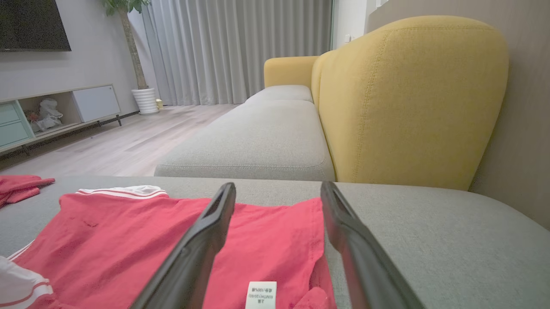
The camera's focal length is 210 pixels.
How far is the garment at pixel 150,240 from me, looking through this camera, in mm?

256

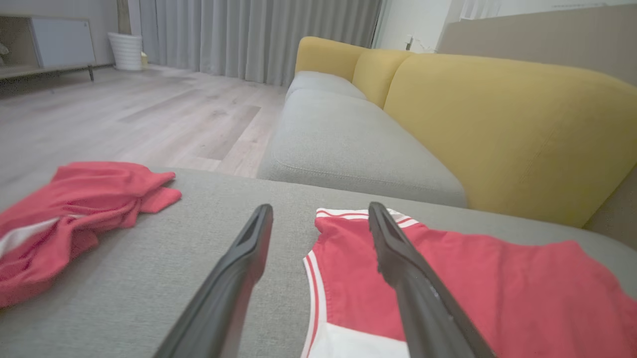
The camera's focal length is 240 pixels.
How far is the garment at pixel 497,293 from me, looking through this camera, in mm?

251

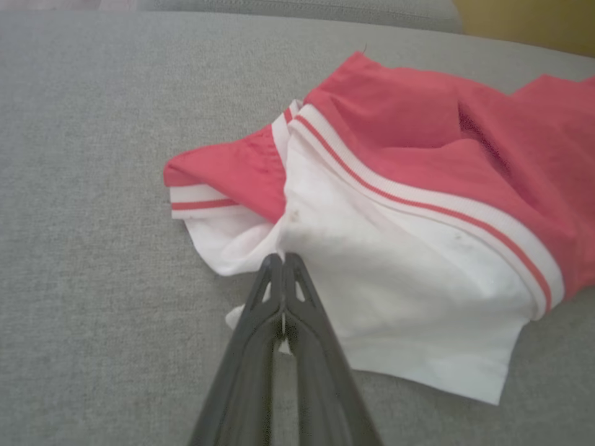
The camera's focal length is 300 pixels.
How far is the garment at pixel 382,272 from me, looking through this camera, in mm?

114

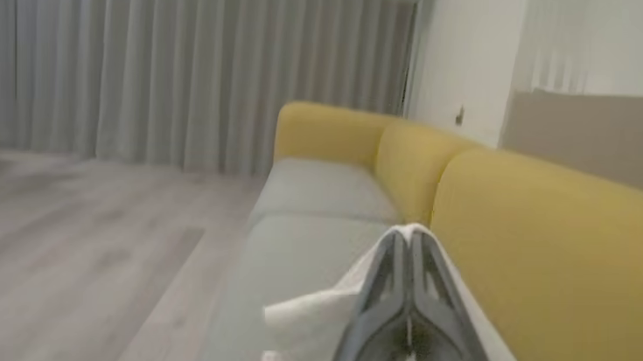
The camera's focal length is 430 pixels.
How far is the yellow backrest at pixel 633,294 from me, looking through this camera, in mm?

522

